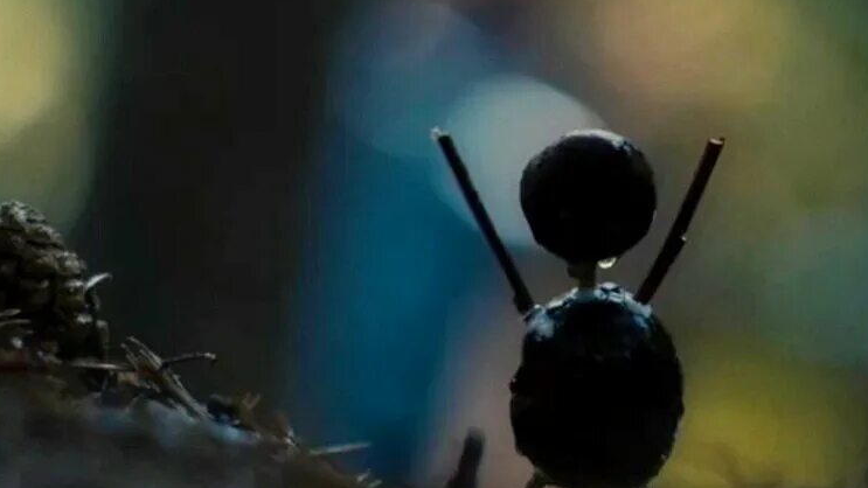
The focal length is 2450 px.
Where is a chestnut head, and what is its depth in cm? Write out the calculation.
Pixel: (588, 196)
Edges: (527, 218), (652, 172)
Size in the image = sqrt((652 - 527)^2 + (218 - 172)^2) = 133 px
Physical size ≈ 2.3 cm
Depth = focal length * physical size / size in the image = 2450 * 2.3 / 133 = 42.4 cm
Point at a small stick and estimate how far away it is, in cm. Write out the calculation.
Pixel: (484, 222)
Edges: (438, 130), (529, 308)
Size in the image = sqrt((529 - 438)^2 + (308 - 130)^2) = 200 px
Physical size ≈ 3.5 cm
Depth = focal length * physical size / size in the image = 2450 * 3.5 / 200 = 42.9 cm
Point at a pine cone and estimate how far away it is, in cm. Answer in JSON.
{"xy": [25, 277], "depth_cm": 43.1}
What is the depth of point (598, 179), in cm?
41.6
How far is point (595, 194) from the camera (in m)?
0.416
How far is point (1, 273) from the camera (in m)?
0.430
